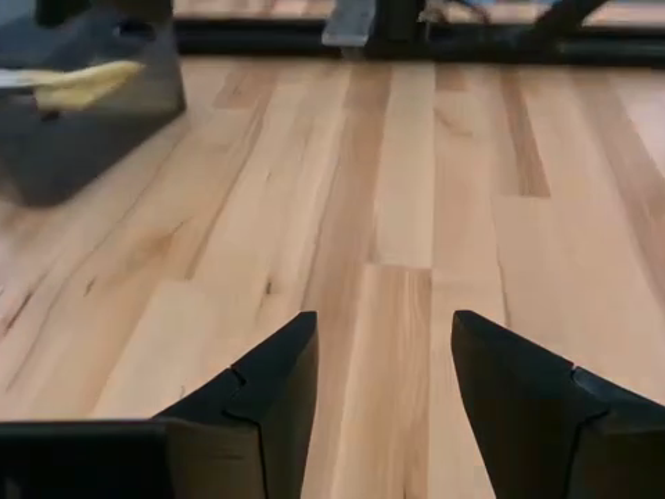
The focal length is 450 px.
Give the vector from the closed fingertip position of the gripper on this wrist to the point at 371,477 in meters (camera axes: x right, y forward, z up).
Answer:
(0.005, 0.096, -0.085)

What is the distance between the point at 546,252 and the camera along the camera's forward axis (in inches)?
11.51

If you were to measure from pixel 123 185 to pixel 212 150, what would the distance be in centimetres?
7.8

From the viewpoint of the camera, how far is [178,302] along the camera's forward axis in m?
0.282

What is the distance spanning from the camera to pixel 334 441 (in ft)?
0.715

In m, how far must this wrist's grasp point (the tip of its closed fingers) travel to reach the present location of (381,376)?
0.140

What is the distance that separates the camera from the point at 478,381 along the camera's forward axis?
0.088 m

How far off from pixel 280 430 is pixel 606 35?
1.869 ft

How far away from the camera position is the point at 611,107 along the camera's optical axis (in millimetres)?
408

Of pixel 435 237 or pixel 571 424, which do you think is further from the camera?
pixel 435 237

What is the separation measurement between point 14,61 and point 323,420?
433 millimetres

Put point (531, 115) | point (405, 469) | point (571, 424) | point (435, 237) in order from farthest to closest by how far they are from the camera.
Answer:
point (531, 115) > point (435, 237) > point (405, 469) > point (571, 424)

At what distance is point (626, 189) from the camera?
13.02 inches

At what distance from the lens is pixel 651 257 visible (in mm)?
285

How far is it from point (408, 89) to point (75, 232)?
12.78 inches

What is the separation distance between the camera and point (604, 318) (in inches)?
10.06

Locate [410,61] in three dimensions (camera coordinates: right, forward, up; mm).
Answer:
(86, 490, 205)

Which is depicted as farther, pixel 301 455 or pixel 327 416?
pixel 327 416

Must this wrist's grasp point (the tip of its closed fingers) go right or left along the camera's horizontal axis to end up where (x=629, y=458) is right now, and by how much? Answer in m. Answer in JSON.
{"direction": "right", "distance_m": 0.020}

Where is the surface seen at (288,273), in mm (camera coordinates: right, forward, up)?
(-28, 293, -16)

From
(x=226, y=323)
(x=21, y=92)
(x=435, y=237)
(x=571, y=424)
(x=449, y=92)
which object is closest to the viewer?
(x=571, y=424)

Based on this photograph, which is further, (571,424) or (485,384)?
(485,384)

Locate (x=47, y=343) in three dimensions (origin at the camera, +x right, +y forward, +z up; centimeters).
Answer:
(-16.8, 26.7, -5.5)

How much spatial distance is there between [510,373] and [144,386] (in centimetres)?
22.1

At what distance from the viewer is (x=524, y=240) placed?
0.301m

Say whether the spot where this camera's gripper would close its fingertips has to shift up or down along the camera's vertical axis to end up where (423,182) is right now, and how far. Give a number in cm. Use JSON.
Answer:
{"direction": "up", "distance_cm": 7.2}

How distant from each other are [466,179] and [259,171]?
16.6 cm
